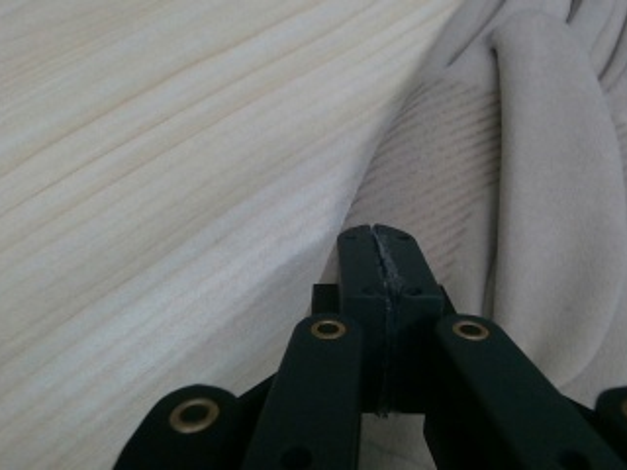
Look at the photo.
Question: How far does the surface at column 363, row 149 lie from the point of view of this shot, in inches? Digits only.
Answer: 5.3

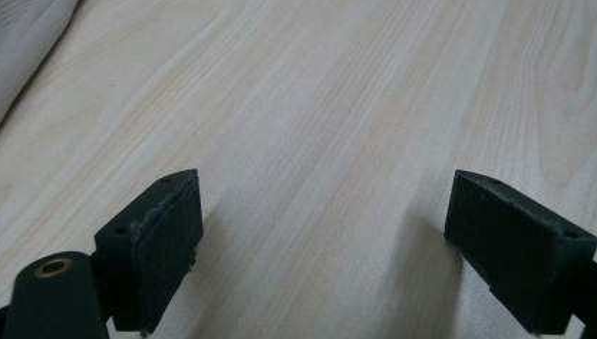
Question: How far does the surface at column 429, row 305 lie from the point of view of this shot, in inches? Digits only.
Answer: 3.7

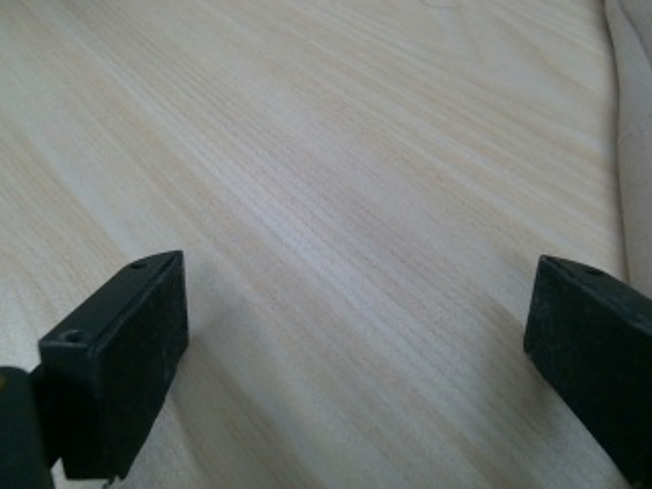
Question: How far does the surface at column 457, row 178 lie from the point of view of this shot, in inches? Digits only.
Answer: 5.0

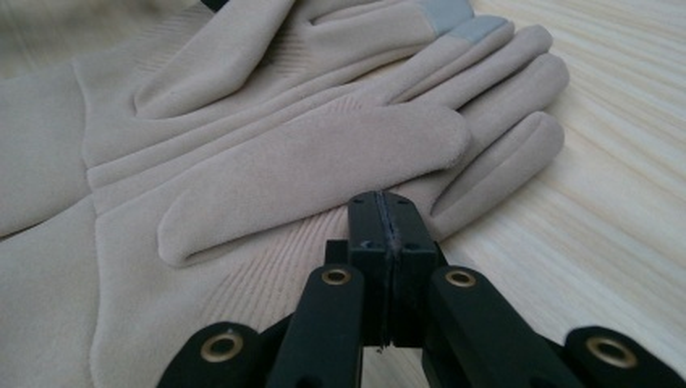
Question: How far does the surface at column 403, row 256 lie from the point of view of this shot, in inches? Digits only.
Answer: 2.8

